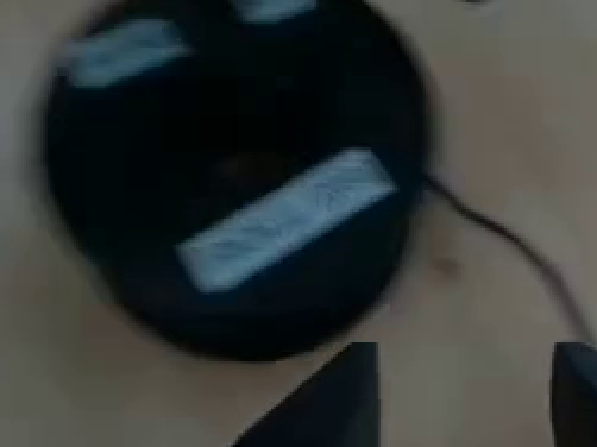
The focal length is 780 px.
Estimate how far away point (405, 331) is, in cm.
15.8
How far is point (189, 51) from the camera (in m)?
0.137
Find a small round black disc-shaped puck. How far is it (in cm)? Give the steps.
Pixel: (234, 179)
Edge pixels: (46, 106), (415, 207)
Span in pixels = sqrt((415 - 46)^2 + (207 - 106)^2) = 383 px
Physical span ≈ 6.6 cm
Depth = focal length * physical span / span in pixels = 780 * 6.6 / 383 = 13.4 cm
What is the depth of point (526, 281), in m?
0.165
